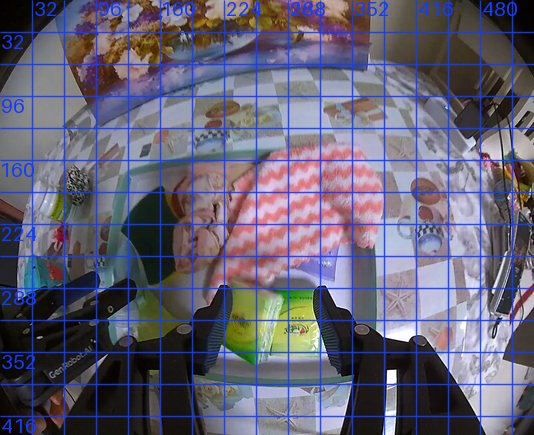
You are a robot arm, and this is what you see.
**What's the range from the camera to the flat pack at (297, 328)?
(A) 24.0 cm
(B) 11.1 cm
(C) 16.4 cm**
(C) 16.4 cm

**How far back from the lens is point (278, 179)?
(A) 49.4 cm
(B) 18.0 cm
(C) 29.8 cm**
(B) 18.0 cm

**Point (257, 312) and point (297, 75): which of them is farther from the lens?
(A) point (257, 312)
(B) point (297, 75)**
(B) point (297, 75)

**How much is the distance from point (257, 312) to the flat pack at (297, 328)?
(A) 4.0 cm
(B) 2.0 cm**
(A) 4.0 cm

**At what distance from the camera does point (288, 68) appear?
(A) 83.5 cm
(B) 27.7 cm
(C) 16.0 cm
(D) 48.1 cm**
(B) 27.7 cm

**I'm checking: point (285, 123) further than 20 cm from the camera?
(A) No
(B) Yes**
(B) Yes

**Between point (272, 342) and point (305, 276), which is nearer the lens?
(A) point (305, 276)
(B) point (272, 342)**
(B) point (272, 342)

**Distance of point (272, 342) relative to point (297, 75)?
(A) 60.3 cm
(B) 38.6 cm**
(B) 38.6 cm

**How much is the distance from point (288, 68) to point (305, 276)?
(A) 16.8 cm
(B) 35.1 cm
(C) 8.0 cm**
(B) 35.1 cm

